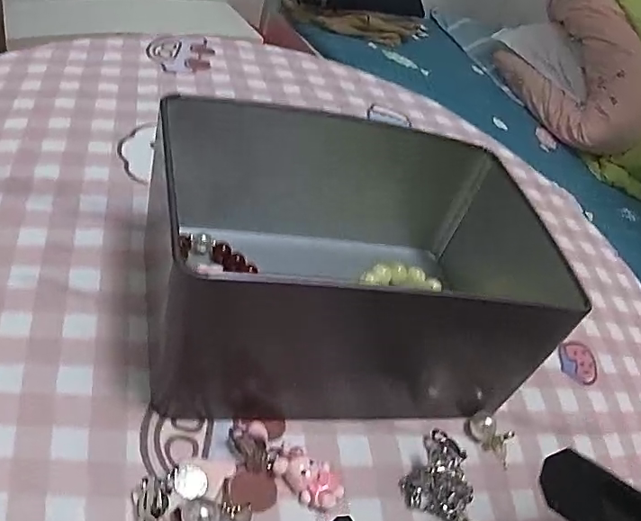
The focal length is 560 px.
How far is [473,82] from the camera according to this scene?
56.66 inches

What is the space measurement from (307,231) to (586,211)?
3.492 ft

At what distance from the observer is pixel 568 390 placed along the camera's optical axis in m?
0.253

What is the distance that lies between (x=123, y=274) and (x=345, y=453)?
110 millimetres

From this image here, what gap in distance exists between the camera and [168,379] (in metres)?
0.160

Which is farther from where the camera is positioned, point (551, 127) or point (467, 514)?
point (551, 127)

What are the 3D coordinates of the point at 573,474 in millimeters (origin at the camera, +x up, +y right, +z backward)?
(-51, 71, -132)

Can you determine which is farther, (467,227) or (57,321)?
(467,227)

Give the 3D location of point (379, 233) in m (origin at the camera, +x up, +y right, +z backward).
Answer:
(0.013, 0.028, -0.267)

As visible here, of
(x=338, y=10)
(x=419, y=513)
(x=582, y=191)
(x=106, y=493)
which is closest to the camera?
(x=106, y=493)

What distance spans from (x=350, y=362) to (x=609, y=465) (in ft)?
0.513

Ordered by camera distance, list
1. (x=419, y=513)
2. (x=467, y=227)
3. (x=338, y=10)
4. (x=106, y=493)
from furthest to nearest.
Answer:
(x=338, y=10) > (x=467, y=227) > (x=419, y=513) > (x=106, y=493)

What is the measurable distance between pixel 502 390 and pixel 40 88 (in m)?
0.301

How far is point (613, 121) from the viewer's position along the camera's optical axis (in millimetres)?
1238

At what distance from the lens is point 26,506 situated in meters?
0.135

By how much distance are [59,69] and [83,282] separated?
0.199 metres

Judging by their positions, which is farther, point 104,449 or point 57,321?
point 57,321

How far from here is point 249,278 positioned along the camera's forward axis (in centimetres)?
13.6

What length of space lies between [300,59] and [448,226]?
22.4 centimetres

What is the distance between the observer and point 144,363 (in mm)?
186

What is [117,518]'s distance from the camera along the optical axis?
5.61 inches

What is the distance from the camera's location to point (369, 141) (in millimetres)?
227

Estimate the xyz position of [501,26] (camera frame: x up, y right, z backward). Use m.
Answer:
(0.857, 0.694, -1.828)
